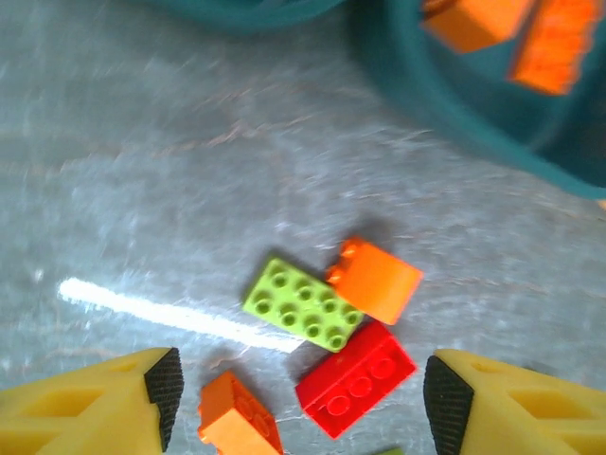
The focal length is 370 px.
<question>How wide is the orange brick at column 377, row 283, for grasping purposes?</question>
<answer>I'd estimate 4.0 centimetres.</answer>
<question>Exceeds 6 centimetres in width: the yellow-green brick at column 287, row 298? True or false?</question>
<answer>false</answer>
<question>Tell me how far into the scene the yellow-green brick at column 287, row 298 sits, measured from the camera.</question>
<answer>I'd say 19.6 centimetres.</answer>
